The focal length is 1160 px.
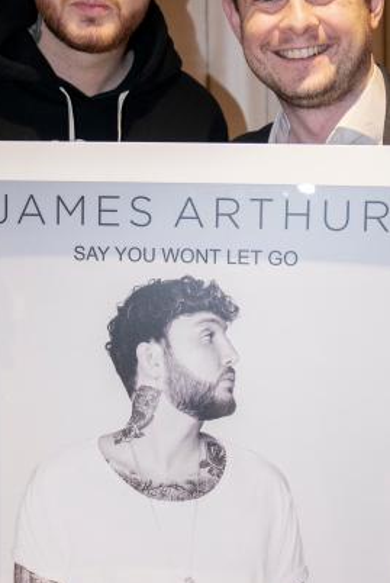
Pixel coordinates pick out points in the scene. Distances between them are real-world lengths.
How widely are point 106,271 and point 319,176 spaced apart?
0.86 ft

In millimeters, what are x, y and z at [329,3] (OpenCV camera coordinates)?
(165, -350, 1446)

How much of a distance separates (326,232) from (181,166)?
0.56ft

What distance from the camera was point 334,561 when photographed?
1.29 metres

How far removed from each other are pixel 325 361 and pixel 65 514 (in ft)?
1.15

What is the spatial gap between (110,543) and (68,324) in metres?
0.26

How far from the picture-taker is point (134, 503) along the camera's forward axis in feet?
4.33

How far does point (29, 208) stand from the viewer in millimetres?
1308

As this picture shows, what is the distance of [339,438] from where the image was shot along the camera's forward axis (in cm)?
128

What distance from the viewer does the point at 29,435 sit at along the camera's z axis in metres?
1.34

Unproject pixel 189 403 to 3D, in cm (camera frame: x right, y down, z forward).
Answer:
(-1, 13, 130)

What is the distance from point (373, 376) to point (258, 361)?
0.13m

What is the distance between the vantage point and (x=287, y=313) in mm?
1279

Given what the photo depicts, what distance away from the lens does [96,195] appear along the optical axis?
130 cm

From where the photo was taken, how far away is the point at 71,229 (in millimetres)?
1308

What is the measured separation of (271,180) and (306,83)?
26 centimetres

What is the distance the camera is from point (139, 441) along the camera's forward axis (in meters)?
1.31

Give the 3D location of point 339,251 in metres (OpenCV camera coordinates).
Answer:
(0.16, -0.04, 1.26)
